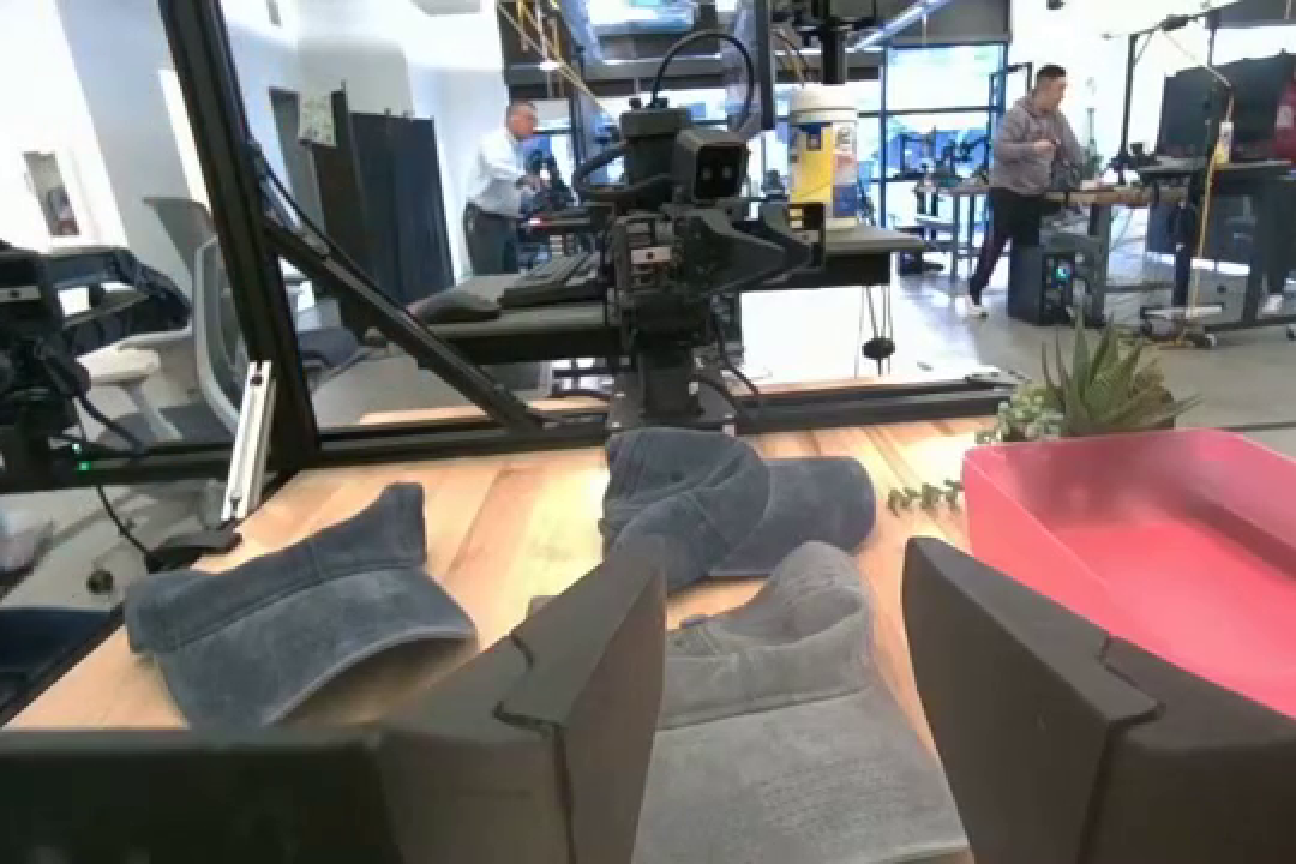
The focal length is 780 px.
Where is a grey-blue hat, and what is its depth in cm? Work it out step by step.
Location: (711, 500)
Edge pixels: (602, 502), (873, 527)
Apparent size = √((873 - 602)² + (527 - 502)²) = 272 px
Physical size ≈ 18.6 cm
Distance = focal length × physical size / apparent size = 780 × 18.6 / 272 = 53.3 cm
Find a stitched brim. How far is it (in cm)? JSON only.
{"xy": [241, 673], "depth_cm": 39.2}
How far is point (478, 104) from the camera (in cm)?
442.8
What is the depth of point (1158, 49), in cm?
432.2
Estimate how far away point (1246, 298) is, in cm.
413.2
